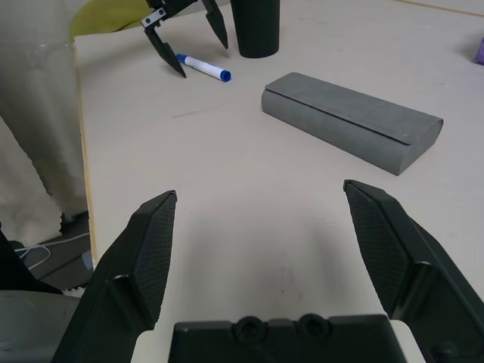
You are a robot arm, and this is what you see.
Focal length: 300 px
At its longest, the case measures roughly 16.5 cm.
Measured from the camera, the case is 25.2 cm away.
